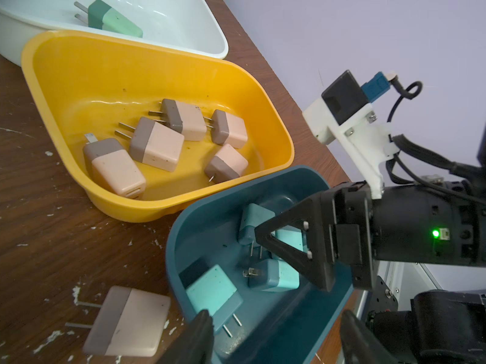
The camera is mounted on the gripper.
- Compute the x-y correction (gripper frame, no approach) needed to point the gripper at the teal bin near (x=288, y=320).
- right by 17 millimeters, then down by 138 millimeters
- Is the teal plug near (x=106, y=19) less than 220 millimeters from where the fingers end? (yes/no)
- no
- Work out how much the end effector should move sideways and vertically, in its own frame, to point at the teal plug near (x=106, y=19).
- left by 182 millimeters, then up by 150 millimeters
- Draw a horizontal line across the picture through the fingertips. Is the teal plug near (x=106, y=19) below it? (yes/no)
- no
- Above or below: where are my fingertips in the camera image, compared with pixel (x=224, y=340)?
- above
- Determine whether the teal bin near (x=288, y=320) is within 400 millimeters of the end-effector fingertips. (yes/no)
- yes
